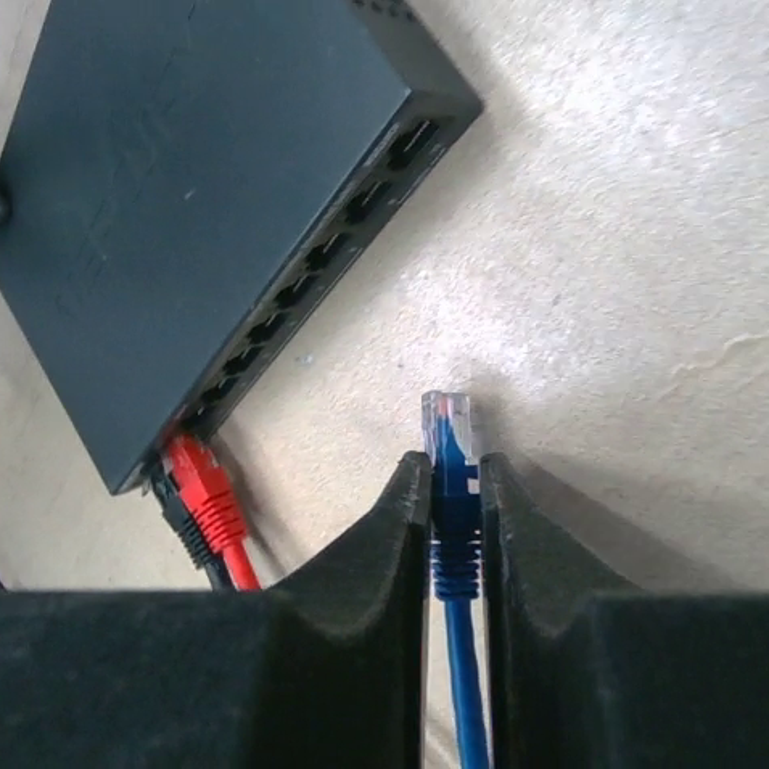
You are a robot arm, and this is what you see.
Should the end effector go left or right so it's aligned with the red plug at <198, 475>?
left
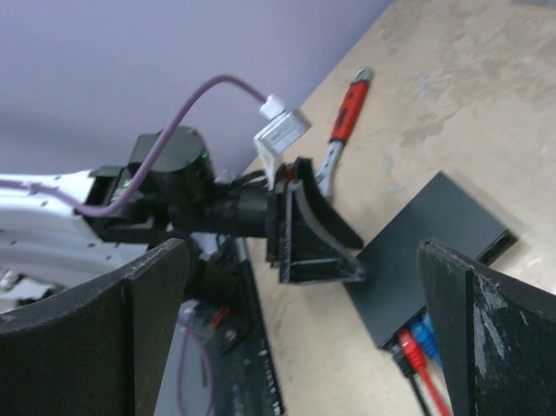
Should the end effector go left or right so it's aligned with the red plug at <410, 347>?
right
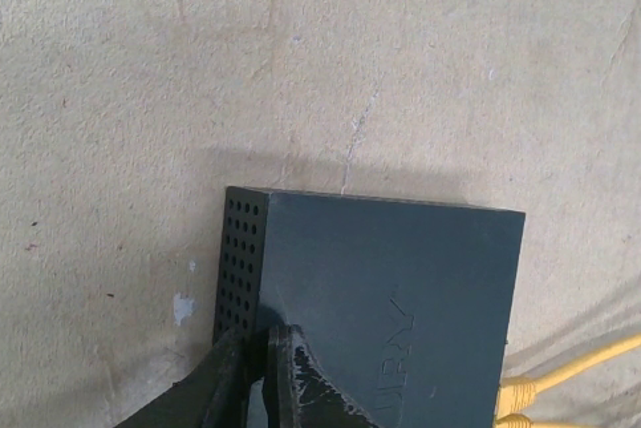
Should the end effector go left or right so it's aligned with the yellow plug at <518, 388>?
right
